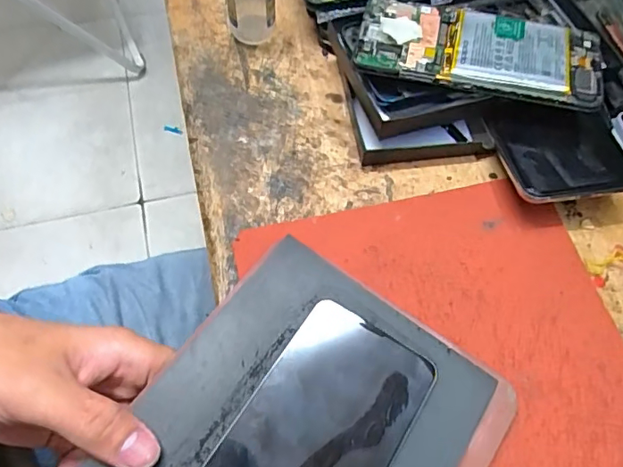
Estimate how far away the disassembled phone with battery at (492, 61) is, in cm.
33.1
